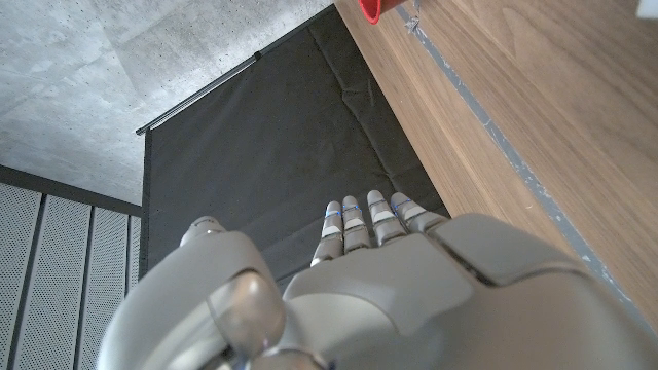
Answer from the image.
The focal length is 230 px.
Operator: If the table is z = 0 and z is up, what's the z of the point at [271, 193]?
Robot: roughly 39.3 centimetres
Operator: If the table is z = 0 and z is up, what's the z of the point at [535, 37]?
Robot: roughly 0.0 centimetres
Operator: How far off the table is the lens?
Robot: roughly 17.9 centimetres
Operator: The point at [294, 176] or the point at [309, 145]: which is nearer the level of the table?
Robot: the point at [309, 145]
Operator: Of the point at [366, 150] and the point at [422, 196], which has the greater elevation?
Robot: the point at [366, 150]
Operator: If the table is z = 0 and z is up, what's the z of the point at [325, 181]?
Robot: roughly 23.4 centimetres
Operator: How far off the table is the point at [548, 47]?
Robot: roughly 0.0 centimetres
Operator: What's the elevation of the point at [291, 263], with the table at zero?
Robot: roughly 37.7 centimetres
